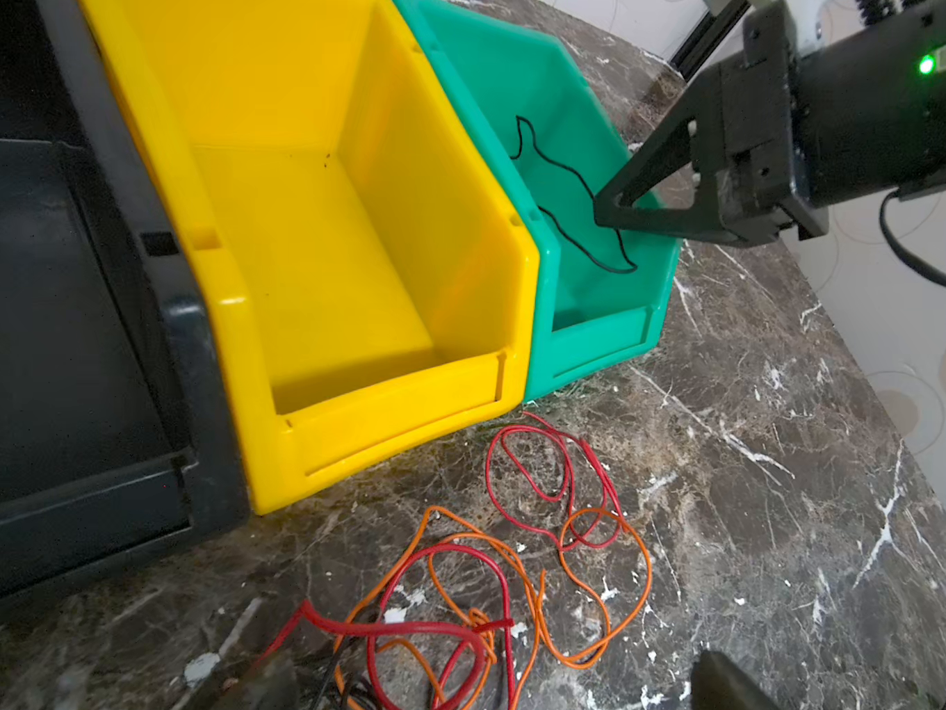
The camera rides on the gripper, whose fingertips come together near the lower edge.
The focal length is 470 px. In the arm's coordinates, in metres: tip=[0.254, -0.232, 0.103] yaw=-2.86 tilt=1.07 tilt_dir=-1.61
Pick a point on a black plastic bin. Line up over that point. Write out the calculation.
Black plastic bin: at (34, 439)
Where the gripper would land: (365, 694)
Offset right in the picture ≈ -0.112 m
Offset up in the picture ≈ 0.066 m
Picture right, in the arm's axes = (cos(yaw), sin(yaw)) = (cos(-2.86), sin(-2.86)) = (-0.961, -0.278)
Picture up, in the arm's axes = (-sin(yaw), cos(yaw)) = (0.278, -0.961)
Move = offset right * picture right + offset up * picture up = -0.112 * (-0.961, -0.278) + 0.066 * (0.278, -0.961) = (0.126, -0.032) m
Goal = tip + move = (0.254, -0.232) + (0.126, -0.032) = (0.380, -0.264) m
Distance to move = sqrt(0.126^2 + (-0.032)^2) = 0.130 m
Lined up before moving (within 0.02 m)? 0.130 >= 0.02, so no
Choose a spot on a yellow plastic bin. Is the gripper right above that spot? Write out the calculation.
Yellow plastic bin: at (358, 245)
Where the gripper would land: (365, 694)
Offset right in the picture ≈ -0.027 m
Offset up in the picture ≈ 0.190 m
Picture right, in the arm's axes = (cos(yaw), sin(yaw)) = (cos(-2.86), sin(-2.86)) = (-0.961, -0.278)
Picture up, in the arm's axes = (-sin(yaw), cos(yaw)) = (0.278, -0.961)
Move = offset right * picture right + offset up * picture up = -0.027 * (-0.961, -0.278) + 0.190 * (0.278, -0.961) = (0.079, -0.175) m
Goal = tip + move = (0.254, -0.232) + (0.079, -0.175) = (0.333, -0.407) m
Distance to move = sqrt(0.079^2 + (-0.175)^2) = 0.192 m
Lined up (within 0.02 m)? 0.192 >= 0.02, so no
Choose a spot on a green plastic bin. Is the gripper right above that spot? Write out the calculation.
Green plastic bin: at (507, 71)
Where the gripper would land: (365, 694)
Offset right in the picture ≈ 0.028 m
Offset up in the picture ≈ 0.295 m
Picture right, in the arm's axes = (cos(yaw), sin(yaw)) = (cos(-2.86), sin(-2.86)) = (-0.961, -0.278)
Picture up, in the arm's axes = (-sin(yaw), cos(yaw)) = (0.278, -0.961)
Move = offset right * picture right + offset up * picture up = 0.028 * (-0.961, -0.278) + 0.295 * (0.278, -0.961) = (0.055, -0.291) m
Goal = tip + move = (0.254, -0.232) + (0.055, -0.291) = (0.309, -0.523) m
Distance to move = sqrt(0.055^2 + (-0.291)^2) = 0.296 m
Lined up (within 0.02 m)? 0.296 >= 0.02, so no
